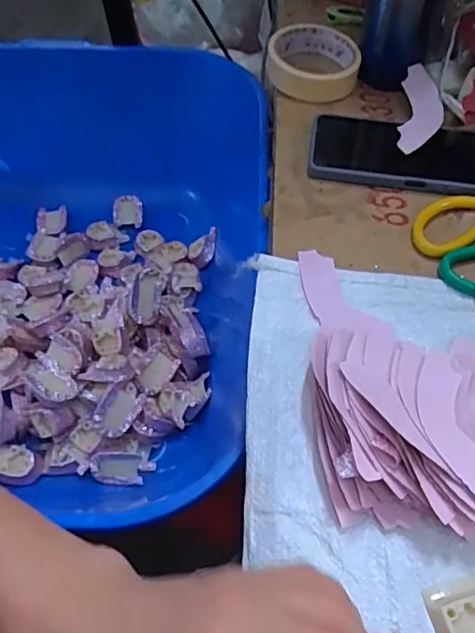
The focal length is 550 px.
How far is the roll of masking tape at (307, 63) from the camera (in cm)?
56.4
